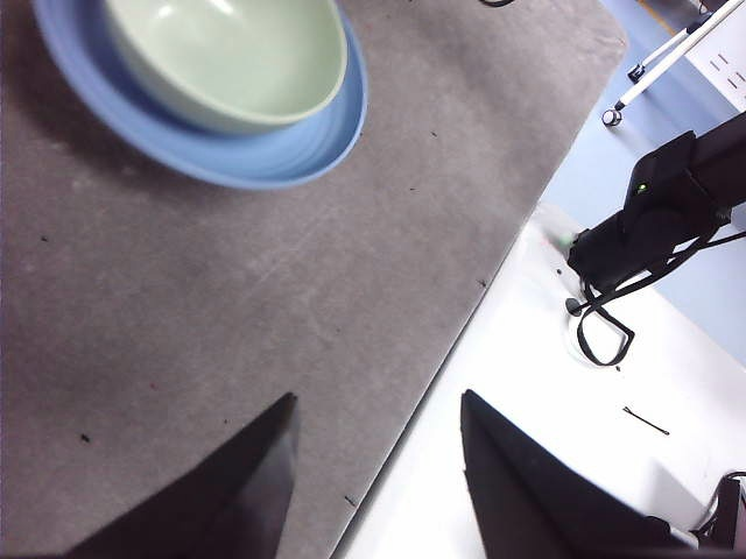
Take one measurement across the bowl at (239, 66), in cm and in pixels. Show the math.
Real span ≈ 16.1 cm
Opposite edges: (127, 66), (345, 66)
Apparent span = 345 - 127 = 218 px
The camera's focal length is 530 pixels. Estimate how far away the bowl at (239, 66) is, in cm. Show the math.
Distance = focal length × real span / apparent span = 530 × 16.1 / 218 = 39.1 cm
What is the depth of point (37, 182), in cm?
33.1
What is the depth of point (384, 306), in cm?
41.2
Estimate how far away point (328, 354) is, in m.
0.373
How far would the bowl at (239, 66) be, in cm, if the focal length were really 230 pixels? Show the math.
Distance = focal length × real span / apparent span = 230 × 16.1 / 218 = 17.0 cm
